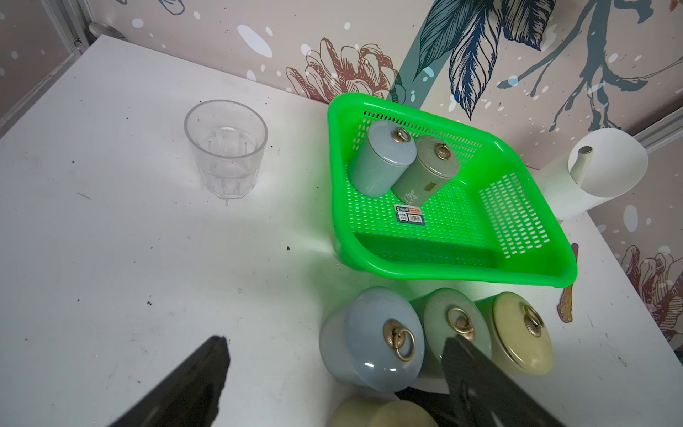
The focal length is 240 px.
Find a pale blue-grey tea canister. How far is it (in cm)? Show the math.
Position in the image: (387, 153)
Edges: (362, 143), (400, 176)
Apparent size = √((400 − 362)² + (176 − 143)²) = 50 px
Physical size ≈ 6.8 cm
Distance = focal length × physical size ÷ apparent size = 240 × 6.8 ÷ 50 = 32.6 cm
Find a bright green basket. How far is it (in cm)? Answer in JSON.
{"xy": [492, 236], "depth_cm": 42.9}
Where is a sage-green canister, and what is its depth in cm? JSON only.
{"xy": [435, 168], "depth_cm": 33.3}
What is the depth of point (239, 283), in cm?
26.9
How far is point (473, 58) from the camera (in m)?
0.467
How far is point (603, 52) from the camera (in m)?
0.474
